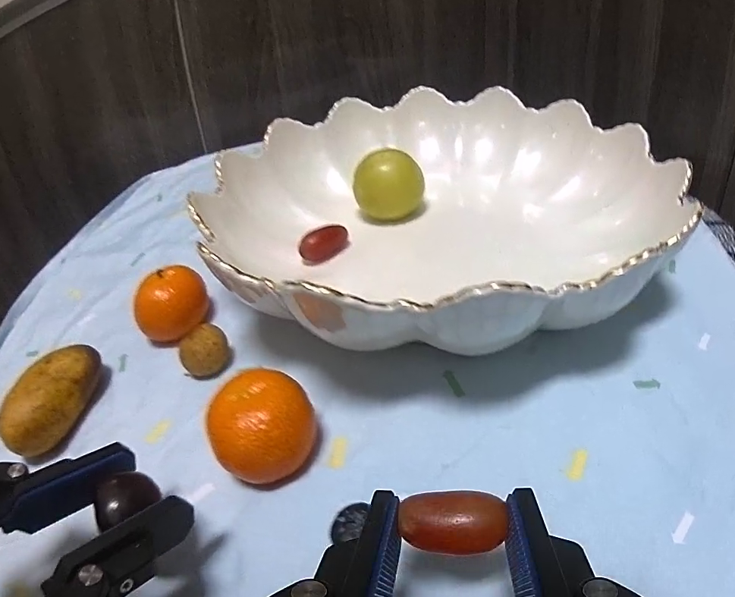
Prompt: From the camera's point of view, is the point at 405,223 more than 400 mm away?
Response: No

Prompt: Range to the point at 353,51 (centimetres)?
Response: Around 55 cm.

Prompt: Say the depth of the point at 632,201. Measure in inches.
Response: It's about 10 in away.

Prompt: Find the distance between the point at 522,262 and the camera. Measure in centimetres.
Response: I'd say 26 cm.

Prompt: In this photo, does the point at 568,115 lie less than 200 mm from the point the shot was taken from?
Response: No

